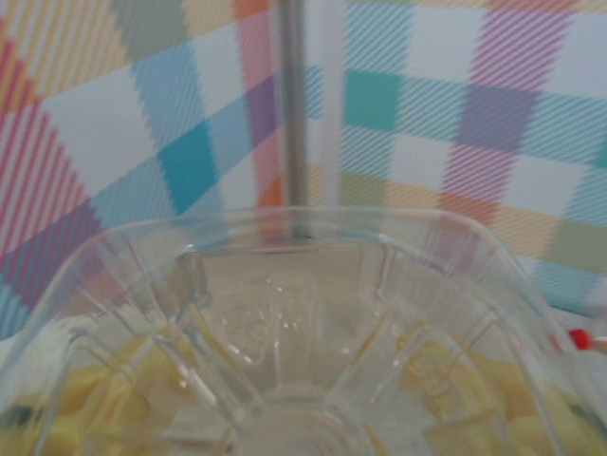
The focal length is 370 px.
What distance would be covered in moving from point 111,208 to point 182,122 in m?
0.124

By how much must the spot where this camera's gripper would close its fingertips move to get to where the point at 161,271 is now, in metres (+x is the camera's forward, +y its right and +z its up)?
(0.142, -0.087, 0.009)

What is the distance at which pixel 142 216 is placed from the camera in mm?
387

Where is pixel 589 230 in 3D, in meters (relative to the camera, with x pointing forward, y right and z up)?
(0.537, 0.425, -0.002)

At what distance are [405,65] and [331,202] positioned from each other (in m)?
0.285

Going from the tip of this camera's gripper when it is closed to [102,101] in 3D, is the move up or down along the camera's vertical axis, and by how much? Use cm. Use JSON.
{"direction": "up", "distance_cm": 14.3}

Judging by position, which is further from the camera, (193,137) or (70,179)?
(193,137)

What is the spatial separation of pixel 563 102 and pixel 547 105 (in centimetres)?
1.7

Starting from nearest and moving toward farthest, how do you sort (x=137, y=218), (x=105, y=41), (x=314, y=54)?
(x=105, y=41), (x=137, y=218), (x=314, y=54)

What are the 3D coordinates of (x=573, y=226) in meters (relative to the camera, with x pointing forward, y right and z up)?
(0.545, 0.407, 0.004)

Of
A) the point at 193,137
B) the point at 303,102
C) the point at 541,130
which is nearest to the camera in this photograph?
the point at 193,137

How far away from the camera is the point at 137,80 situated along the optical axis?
338mm

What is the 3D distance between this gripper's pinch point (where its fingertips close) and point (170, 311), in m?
0.152

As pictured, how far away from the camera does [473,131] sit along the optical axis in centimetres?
52.7

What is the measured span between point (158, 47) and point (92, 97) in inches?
3.51

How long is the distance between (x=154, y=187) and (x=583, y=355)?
0.649m

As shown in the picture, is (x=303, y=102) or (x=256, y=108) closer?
(x=256, y=108)

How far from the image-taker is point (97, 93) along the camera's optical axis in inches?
12.01

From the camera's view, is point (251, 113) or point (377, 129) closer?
point (251, 113)

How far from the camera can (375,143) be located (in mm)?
606

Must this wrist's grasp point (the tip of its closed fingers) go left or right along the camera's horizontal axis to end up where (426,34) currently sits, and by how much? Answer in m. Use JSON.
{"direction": "right", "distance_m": 0.166}

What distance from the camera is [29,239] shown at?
0.932 ft

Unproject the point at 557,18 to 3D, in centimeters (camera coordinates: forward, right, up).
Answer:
(41.6, 29.2, 23.7)

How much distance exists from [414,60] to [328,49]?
127mm

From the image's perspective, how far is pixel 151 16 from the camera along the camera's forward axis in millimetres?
333

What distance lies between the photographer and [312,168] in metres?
0.691

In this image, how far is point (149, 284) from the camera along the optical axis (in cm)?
22.7
